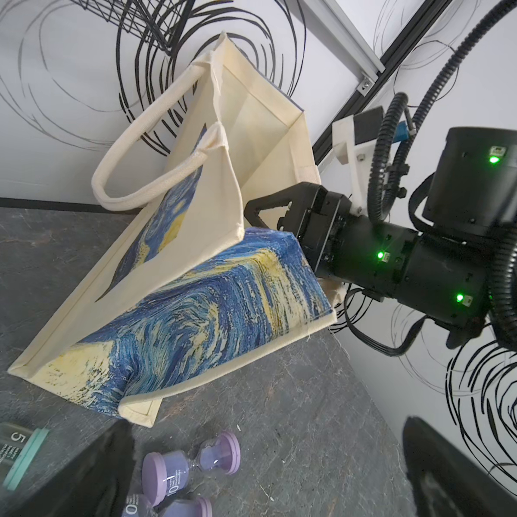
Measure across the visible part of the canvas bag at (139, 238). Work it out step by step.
Actual span ≈ 44.6 cm
Edge pixels: (8, 370), (283, 95)
Span in the image = √((283 - 8)² + (370 - 95)²) = 389 px
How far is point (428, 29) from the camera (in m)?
0.570
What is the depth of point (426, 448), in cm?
8.0
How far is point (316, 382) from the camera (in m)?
0.558
